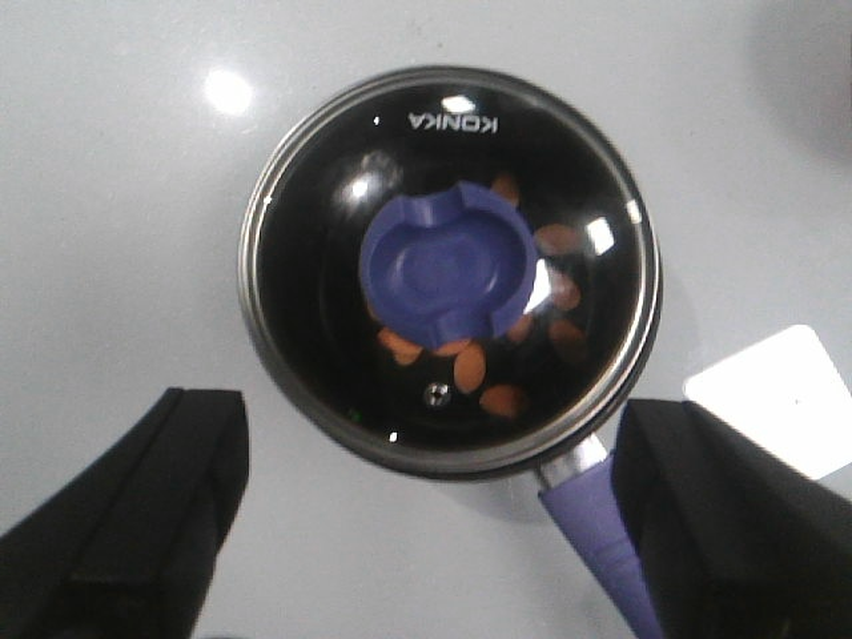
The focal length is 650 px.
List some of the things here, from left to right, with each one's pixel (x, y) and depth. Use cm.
1. blue plastic lid: [458, 262]; 22.9 cm
2. white card: [784, 393]; 34.4 cm

